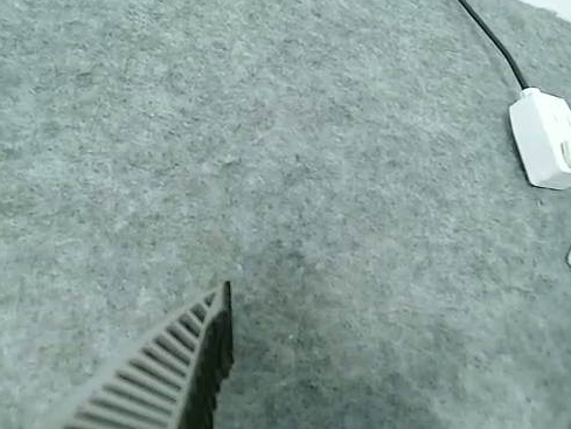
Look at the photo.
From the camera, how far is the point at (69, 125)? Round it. about 20 cm
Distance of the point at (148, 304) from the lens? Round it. about 18 cm
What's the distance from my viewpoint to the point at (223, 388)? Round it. about 17 cm
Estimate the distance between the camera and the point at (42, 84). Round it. about 21 cm
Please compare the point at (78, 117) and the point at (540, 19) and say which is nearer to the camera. the point at (78, 117)
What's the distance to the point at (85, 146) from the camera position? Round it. about 20 cm
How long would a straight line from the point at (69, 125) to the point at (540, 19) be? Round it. about 34 cm
